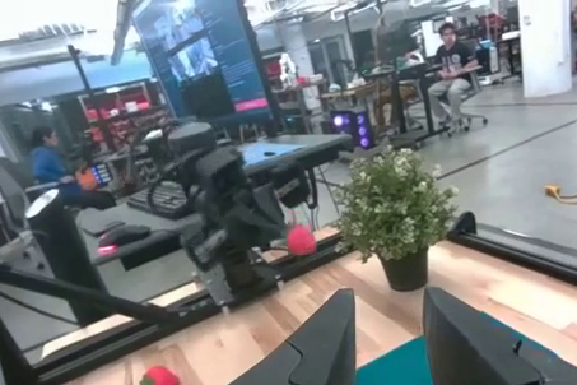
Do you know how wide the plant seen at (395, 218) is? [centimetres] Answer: 15.9
